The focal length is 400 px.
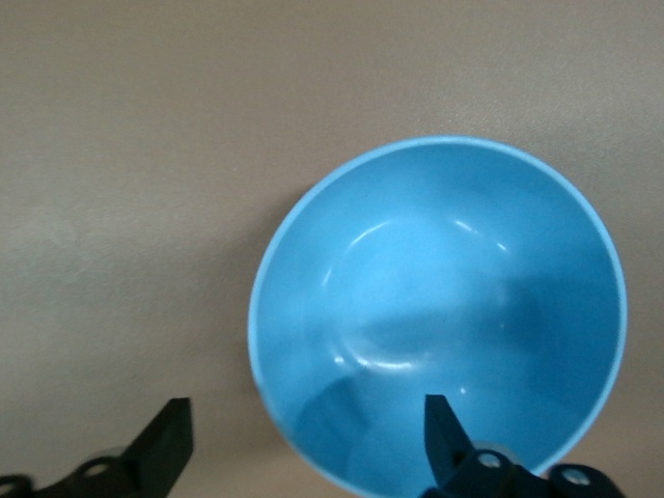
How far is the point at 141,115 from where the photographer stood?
181 mm

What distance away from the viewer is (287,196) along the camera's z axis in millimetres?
188

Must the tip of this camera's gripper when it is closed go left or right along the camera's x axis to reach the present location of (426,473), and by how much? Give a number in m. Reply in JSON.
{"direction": "right", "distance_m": 0.047}

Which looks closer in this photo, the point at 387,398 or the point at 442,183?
the point at 442,183

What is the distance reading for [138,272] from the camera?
18.9 cm

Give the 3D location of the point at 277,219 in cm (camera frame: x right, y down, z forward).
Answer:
(-2.7, -1.6, 18.9)

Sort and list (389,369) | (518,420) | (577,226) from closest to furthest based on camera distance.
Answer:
(577,226) → (518,420) → (389,369)

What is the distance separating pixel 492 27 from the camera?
183mm

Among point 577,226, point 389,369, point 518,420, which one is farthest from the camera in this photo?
point 389,369

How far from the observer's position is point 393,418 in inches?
6.95

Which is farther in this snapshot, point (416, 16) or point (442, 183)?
point (416, 16)

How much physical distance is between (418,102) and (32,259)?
0.195 m

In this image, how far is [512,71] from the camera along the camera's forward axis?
18.6 cm

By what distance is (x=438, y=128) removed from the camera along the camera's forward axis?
188 millimetres

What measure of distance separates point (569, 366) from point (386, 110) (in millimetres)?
134

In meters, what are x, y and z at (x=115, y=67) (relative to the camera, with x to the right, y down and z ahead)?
(-0.099, -0.083, 0.179)

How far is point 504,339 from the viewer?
18.3 centimetres

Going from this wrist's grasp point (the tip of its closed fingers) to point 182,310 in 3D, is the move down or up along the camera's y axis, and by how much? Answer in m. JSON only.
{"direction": "up", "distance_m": 0.035}

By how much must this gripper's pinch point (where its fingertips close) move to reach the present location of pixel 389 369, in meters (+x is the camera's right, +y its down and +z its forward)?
(0.036, -0.008, 0.023)

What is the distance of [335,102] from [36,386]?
19.8 cm

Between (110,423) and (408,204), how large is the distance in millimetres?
179

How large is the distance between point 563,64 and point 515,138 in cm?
4.0

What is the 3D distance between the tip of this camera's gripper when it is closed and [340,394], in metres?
0.016

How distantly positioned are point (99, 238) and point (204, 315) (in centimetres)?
6.1

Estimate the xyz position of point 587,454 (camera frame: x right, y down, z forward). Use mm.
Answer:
(133, 106, 209)

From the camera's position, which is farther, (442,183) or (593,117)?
(593,117)

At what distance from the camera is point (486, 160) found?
0.140 m
